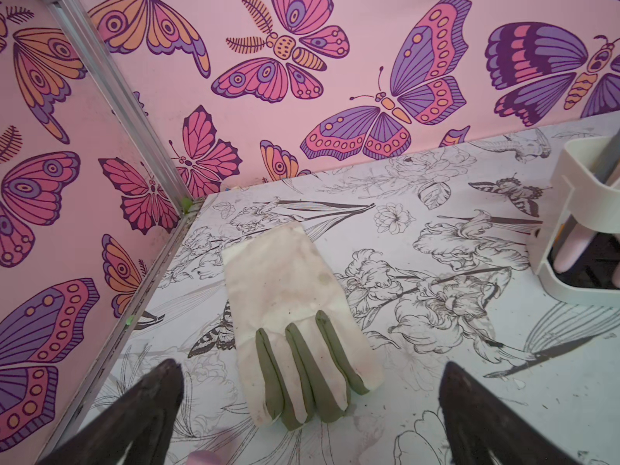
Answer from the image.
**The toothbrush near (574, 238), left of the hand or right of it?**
Right.

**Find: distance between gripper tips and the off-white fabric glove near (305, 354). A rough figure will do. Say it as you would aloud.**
One hundred sixty-three millimetres.

